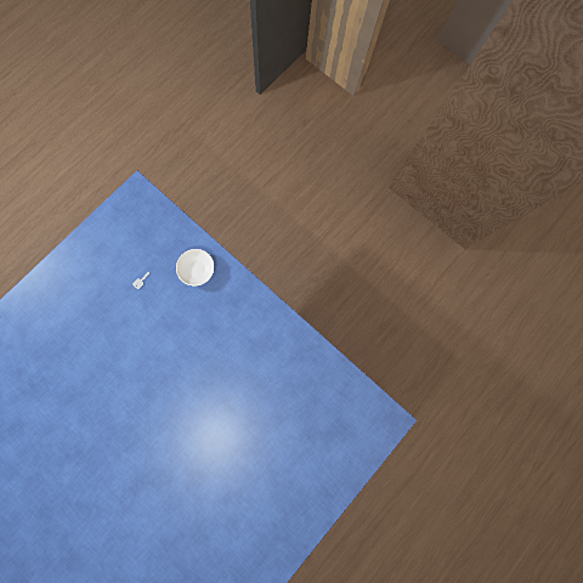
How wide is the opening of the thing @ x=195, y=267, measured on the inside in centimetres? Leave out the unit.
10.6
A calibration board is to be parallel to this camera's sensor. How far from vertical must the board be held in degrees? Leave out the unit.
79
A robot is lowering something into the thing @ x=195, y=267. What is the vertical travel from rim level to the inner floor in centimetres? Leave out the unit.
2.5
